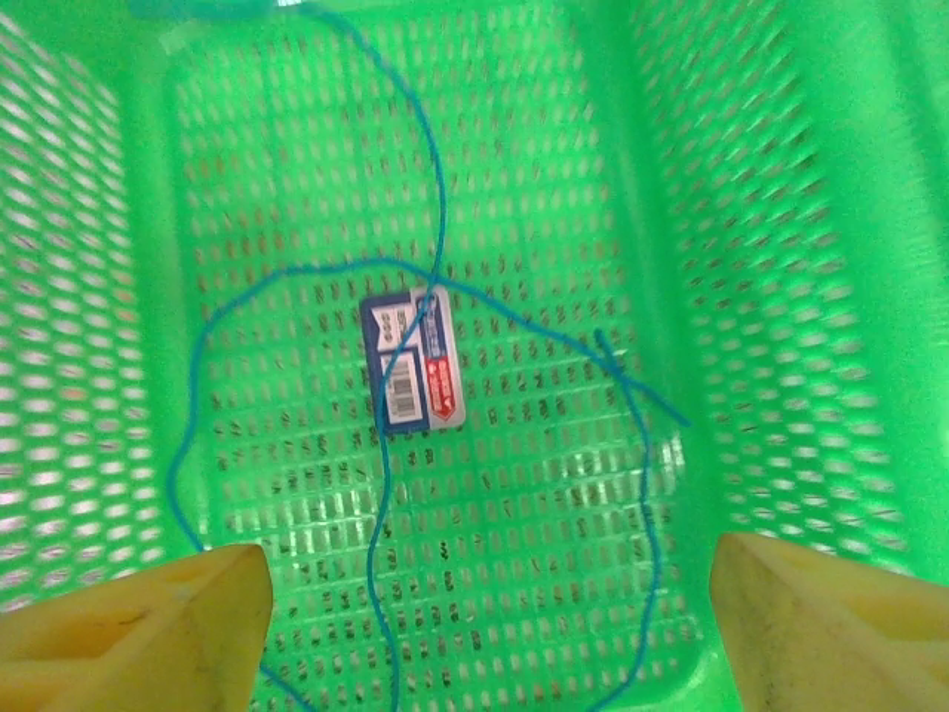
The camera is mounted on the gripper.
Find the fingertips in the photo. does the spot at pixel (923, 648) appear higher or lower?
lower

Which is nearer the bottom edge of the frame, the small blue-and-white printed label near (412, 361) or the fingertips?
the fingertips

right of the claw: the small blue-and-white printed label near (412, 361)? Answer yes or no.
no

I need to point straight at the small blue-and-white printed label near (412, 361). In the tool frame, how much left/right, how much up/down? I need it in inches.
1.1 in left, 1.1 in down

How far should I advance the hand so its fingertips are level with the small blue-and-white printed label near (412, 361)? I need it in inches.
around 5.2 in

